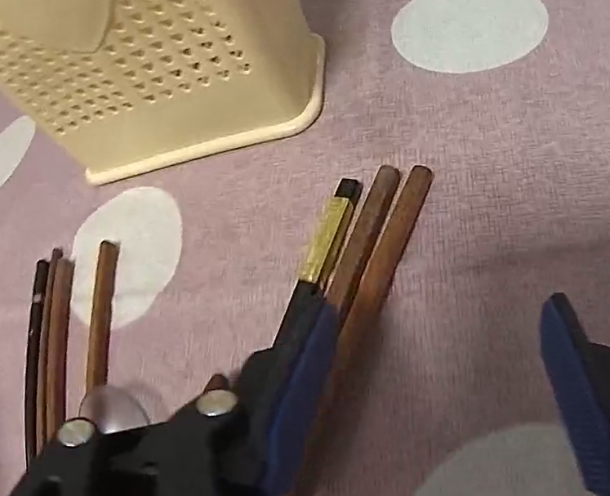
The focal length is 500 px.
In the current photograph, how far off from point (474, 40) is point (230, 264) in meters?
0.14

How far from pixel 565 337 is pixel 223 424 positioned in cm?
6.8

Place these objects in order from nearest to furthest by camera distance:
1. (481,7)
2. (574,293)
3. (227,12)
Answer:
(574,293) → (227,12) → (481,7)

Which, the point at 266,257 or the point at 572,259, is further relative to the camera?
the point at 266,257

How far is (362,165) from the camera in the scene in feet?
0.59

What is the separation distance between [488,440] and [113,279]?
15.8cm

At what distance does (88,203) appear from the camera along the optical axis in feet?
0.79

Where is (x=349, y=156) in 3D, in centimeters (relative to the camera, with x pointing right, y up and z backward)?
(1.6, 3.4, -18.6)

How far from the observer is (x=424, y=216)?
16.2cm

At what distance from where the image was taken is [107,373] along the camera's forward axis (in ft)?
0.61

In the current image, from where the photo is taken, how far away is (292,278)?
172 millimetres

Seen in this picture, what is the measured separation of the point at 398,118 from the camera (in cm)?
18.6

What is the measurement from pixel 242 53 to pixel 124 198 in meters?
0.10

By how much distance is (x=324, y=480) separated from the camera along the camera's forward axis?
0.446ft

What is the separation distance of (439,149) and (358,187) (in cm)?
3.3

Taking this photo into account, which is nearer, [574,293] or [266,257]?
[574,293]

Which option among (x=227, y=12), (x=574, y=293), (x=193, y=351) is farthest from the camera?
(x=193, y=351)

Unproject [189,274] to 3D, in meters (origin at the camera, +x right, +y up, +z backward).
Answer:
(-0.045, -0.011, -0.190)

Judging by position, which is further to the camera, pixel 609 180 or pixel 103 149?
pixel 103 149

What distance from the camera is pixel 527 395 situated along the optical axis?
0.405 ft

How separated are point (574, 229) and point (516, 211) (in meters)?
0.02

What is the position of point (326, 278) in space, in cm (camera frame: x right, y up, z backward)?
(0.7, -1.0, -16.1)

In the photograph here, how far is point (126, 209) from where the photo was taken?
22.4 centimetres
